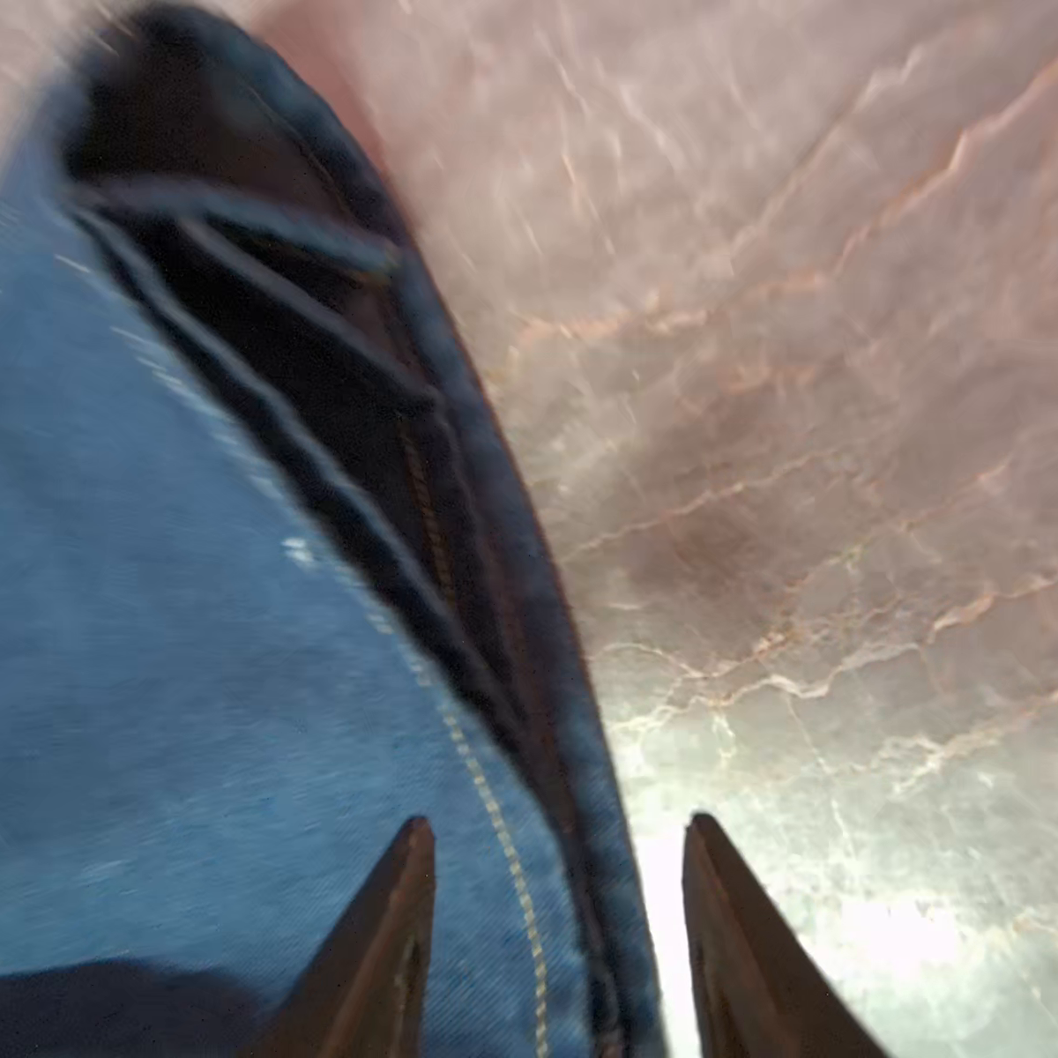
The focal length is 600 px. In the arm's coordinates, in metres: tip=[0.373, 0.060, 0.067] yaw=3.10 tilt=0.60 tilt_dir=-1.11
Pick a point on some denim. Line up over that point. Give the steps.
Denim: at (122, 641)
Where the gripper would land: (608, 749)
Error right in the image ≈ -0.128 m
Error up in the image ≈ 0.022 m
Image right, in the arm's axes = (cos(yaw), sin(yaw)) = (cos(3.10), sin(3.10)) = (-0.999, 0.042)
Image up, in the arm's axes = (-sin(yaw), cos(yaw)) = (-0.042, -0.999)
Move = error right × image right + error up × image up = -0.128 × (-0.999, 0.042) + 0.022 × (-0.042, -0.999) = (0.127, -0.027) m
Target = tip + move = (0.373, 0.060) + (0.127, -0.027) = (0.500, 0.033) m
Length of the move = √(0.127² + (-0.027)²) = 0.130 m
Lined up to begin with (within 0.02 m)? 0.130 ≥ 0.02, so no
